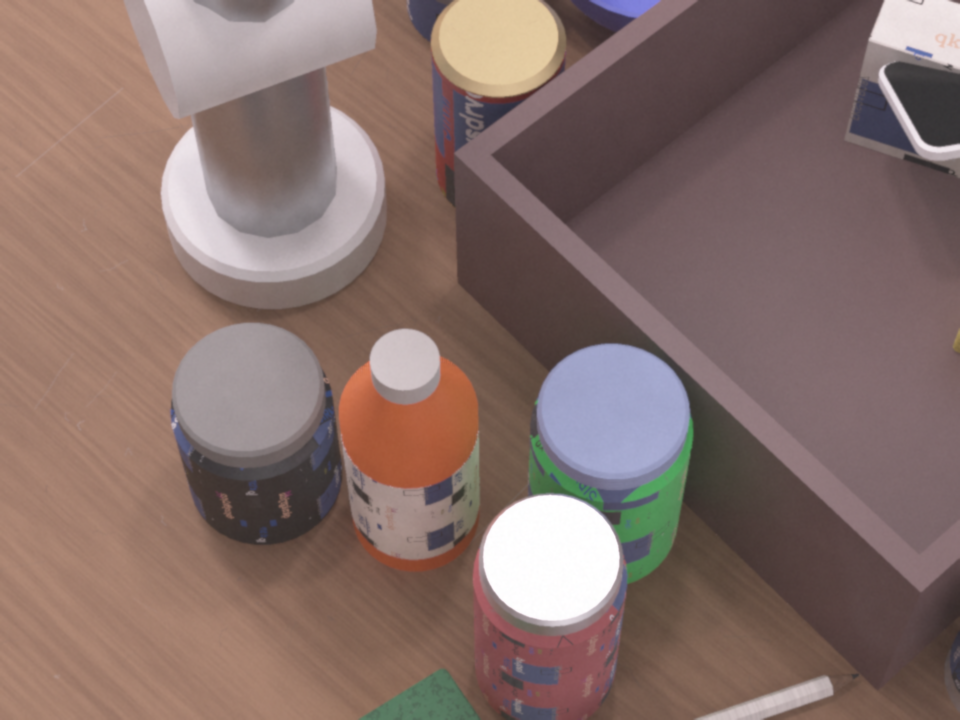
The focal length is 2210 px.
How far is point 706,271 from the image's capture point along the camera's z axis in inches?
45.21

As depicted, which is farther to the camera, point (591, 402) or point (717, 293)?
point (717, 293)

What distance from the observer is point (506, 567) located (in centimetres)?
93.0

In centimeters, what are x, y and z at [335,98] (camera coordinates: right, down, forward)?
(-7.9, -14.3, 120.6)

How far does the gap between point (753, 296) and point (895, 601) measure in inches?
9.04

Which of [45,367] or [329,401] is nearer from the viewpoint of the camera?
[329,401]

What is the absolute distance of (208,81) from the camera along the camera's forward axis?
0.972 m

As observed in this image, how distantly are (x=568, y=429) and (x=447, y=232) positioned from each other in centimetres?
22.3

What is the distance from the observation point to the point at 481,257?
3.608 ft

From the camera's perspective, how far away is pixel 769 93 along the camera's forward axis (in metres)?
1.202

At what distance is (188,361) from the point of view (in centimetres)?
101.5

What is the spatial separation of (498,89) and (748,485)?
225mm

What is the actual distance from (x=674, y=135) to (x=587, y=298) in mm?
191

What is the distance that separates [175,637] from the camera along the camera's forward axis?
41.56 inches

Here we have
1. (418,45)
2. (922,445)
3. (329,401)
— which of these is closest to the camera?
(329,401)

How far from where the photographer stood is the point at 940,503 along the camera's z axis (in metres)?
1.084

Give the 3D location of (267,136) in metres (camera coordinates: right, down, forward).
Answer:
(-0.101, -0.106, 1.045)

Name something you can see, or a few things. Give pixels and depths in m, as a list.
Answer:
- jar [257,433]: 0.997 m
